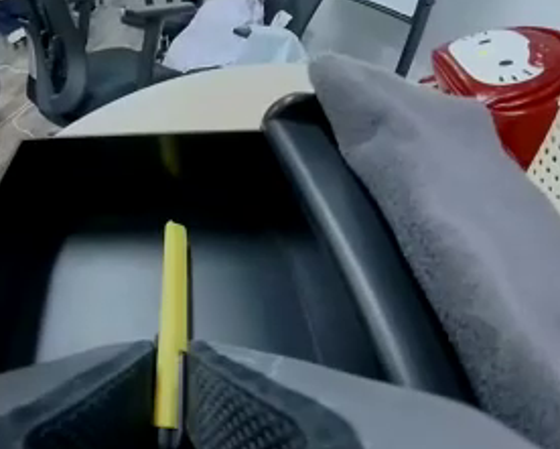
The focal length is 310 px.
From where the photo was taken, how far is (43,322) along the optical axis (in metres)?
0.104

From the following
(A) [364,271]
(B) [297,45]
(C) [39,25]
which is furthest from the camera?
(B) [297,45]

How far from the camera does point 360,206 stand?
4.22 inches

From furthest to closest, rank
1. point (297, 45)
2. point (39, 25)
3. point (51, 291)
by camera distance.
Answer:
point (297, 45) > point (39, 25) > point (51, 291)

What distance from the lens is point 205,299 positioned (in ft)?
0.447

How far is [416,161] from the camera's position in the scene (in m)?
0.104

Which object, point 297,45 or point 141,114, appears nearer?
point 141,114

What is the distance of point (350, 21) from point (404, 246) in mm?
1797

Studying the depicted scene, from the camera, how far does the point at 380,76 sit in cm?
14.2

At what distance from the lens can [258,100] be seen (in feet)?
1.069

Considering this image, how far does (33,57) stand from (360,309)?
116.5 centimetres

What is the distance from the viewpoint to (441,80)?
40.0 centimetres

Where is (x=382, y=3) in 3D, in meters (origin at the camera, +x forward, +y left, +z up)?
(0.847, -0.361, 0.656)

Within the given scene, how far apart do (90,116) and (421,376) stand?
28.7cm

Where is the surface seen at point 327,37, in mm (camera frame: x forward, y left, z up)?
(1744, -350, 1111)

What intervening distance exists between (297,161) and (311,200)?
0.020m

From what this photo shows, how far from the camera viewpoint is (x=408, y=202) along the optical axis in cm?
9.4

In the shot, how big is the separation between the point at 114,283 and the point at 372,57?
1554 mm

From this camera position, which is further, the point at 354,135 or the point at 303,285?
the point at 303,285

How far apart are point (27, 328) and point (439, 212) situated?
0.159 metres

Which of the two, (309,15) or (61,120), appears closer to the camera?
(61,120)

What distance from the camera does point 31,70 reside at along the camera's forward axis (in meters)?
0.739

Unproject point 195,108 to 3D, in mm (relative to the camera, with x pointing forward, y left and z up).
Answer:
(281, 78, 115)
